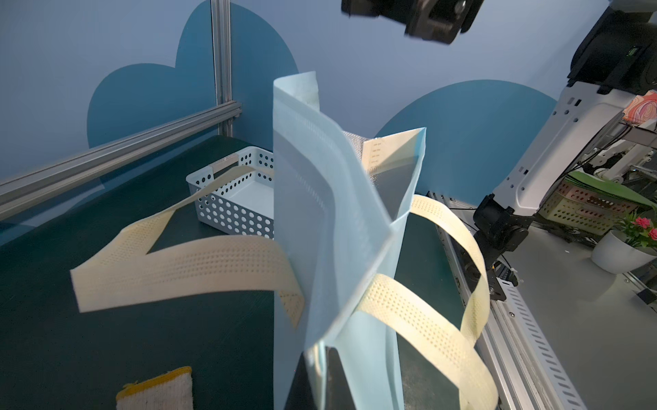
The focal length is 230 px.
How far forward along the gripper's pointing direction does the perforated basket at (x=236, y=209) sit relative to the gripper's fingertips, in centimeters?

about 28.3 cm

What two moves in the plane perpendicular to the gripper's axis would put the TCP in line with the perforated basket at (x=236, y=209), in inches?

left 5.8 in, down 2.7 in

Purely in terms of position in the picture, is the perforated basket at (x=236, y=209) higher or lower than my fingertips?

higher

